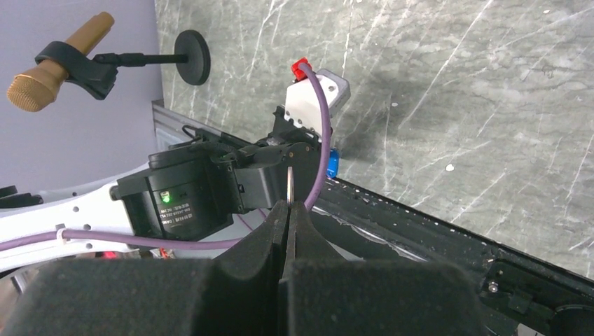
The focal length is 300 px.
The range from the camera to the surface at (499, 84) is 32.4 cm.
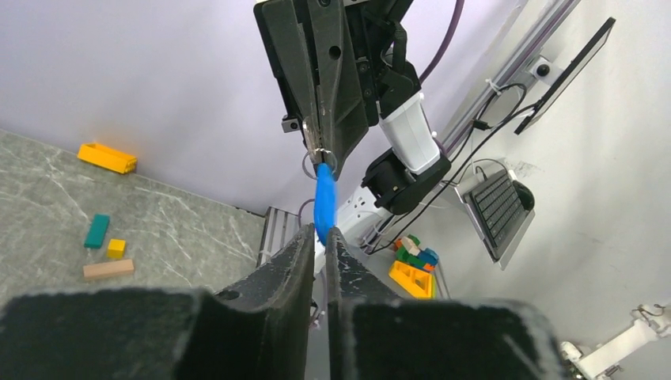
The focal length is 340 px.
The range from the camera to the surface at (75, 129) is 77.2 cm.
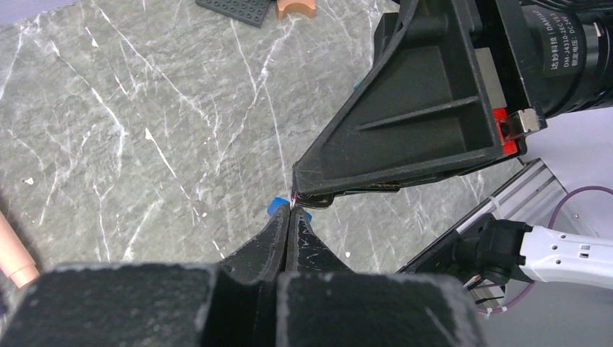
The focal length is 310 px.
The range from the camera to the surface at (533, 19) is 13.7 cm.
